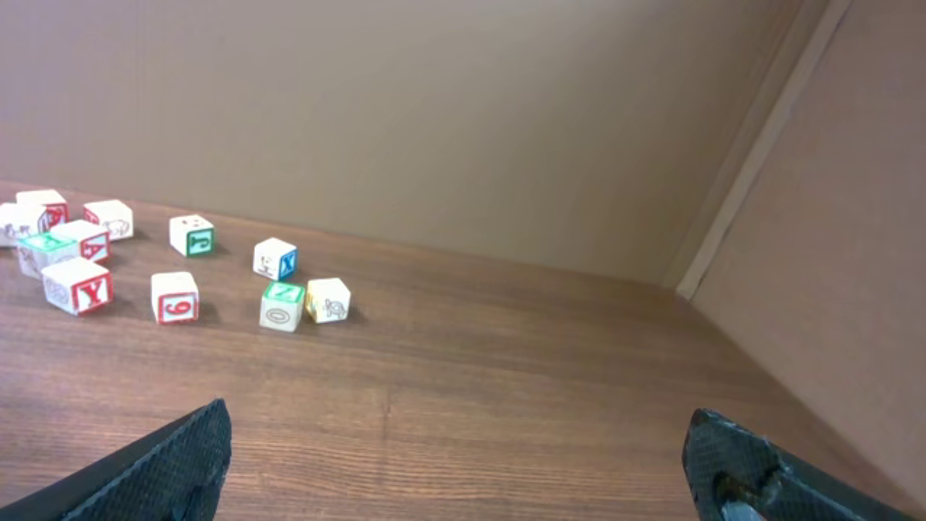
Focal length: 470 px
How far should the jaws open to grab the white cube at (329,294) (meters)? 0.037
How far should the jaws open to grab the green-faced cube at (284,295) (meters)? 0.033
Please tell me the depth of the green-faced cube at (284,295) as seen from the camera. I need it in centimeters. 40.3
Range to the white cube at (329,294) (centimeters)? 42.8
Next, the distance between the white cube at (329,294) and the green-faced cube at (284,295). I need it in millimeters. 40
